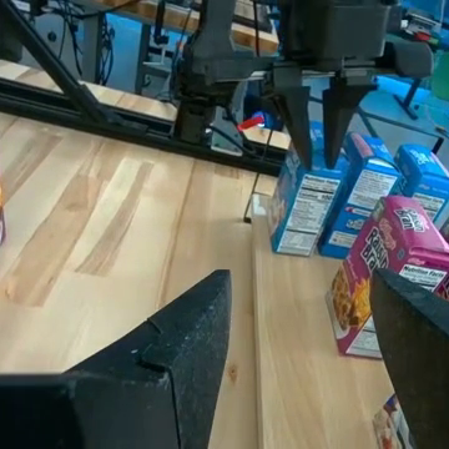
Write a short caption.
Robot grippers at work near small food boxes on a wooden table.
How far apart are the fingertips and the blue box at x=306, y=212?
Looks like 11.9 inches.
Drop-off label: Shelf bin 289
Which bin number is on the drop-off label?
The label says bin 289.
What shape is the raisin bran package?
A rectangular box
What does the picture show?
A gripper's dark fingers frame a wooden work surface, where another black robot gripper hangs over small blue and purple boxes.
